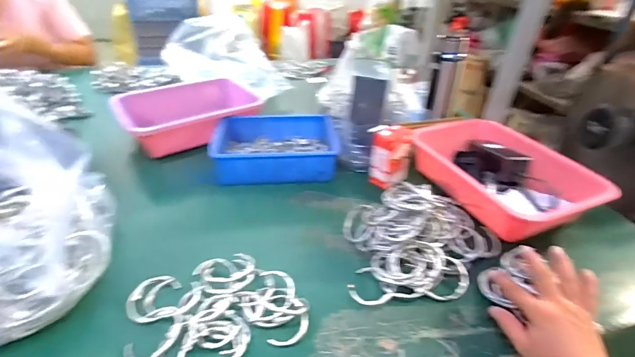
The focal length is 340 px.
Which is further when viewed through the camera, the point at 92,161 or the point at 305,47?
the point at 305,47

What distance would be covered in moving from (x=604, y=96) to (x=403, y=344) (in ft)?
2.773

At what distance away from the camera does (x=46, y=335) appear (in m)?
0.411

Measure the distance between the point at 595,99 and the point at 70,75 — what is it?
1500mm

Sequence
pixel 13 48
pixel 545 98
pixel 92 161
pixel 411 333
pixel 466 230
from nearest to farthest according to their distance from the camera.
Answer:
pixel 411 333
pixel 466 230
pixel 92 161
pixel 13 48
pixel 545 98

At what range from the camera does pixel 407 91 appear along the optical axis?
936 millimetres

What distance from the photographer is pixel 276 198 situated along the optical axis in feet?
2.093

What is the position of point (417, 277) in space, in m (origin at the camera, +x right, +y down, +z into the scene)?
(0.136, 0.134, 0.467)

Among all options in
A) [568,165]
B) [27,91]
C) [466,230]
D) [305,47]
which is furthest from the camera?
[305,47]

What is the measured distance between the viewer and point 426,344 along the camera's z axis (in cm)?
40.9

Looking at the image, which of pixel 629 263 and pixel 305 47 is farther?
pixel 305 47

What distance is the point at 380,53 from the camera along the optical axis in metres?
2.363

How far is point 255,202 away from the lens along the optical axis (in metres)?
0.628

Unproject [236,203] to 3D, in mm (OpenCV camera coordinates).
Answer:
(-146, 46, 621)

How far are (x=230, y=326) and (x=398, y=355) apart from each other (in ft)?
0.652

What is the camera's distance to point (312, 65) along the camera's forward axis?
3.996 ft

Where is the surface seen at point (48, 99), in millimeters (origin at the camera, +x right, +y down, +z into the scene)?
(-679, -200, 869)

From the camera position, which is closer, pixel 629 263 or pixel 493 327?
pixel 493 327

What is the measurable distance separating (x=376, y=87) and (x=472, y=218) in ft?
0.983

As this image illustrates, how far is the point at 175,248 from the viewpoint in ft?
1.739

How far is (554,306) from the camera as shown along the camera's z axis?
0.377 meters

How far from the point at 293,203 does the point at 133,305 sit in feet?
0.958

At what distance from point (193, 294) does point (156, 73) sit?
0.866 metres
